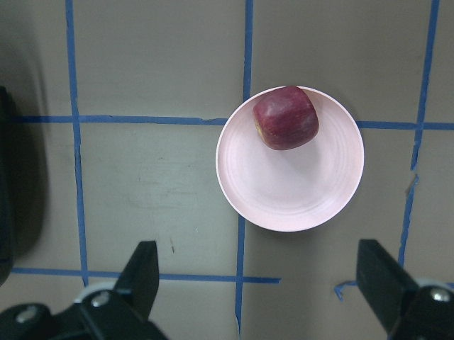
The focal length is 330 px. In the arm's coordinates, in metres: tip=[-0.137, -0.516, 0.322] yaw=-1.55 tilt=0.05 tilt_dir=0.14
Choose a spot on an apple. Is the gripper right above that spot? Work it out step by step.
Apple: pixel (286, 120)
Going straight down, the gripper lands at: (247, 162)
Error right in the picture ≈ 0.044 m
Error up in the picture ≈ 0.057 m
Picture right, in the arm's axes = (cos(yaw), sin(yaw)) = (cos(-1.55), sin(-1.55)) = (0.021, -1.000)
Picture up, in the arm's axes = (-sin(yaw), cos(yaw)) = (1.000, 0.021)
Move = error right * picture right + error up * picture up = 0.044 * (0.021, -1.000) + 0.057 * (1.000, 0.021) = (0.058, -0.043) m
Goal = tip + move = (-0.137, -0.516) + (0.058, -0.043) = (-0.079, -0.559) m
Length of the move = sqrt(0.058^2 + (-0.043)^2) = 0.072 m
Lined up (within 0.02 m)? 0.072 >= 0.02, so no
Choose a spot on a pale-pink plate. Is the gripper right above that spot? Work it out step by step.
Pale-pink plate: pixel (289, 190)
Going straight down, the gripper lands at: (247, 162)
Error right in the picture ≈ 0.058 m
Error up in the picture ≈ -0.043 m
Picture right, in the arm's axes = (cos(yaw), sin(yaw)) = (cos(-1.55), sin(-1.55)) = (0.021, -1.000)
Picture up, in the arm's axes = (-sin(yaw), cos(yaw)) = (1.000, 0.021)
Move = error right * picture right + error up * picture up = 0.058 * (0.021, -1.000) + (-0.043) * (1.000, 0.021) = (-0.042, -0.059) m
Goal = tip + move = (-0.137, -0.516) + (-0.042, -0.059) = (-0.179, -0.575) m
Length of the move = sqrt((-0.042)^2 + (-0.059)^2) = 0.072 m
Lined up (within 0.02 m)? 0.072 >= 0.02, so no
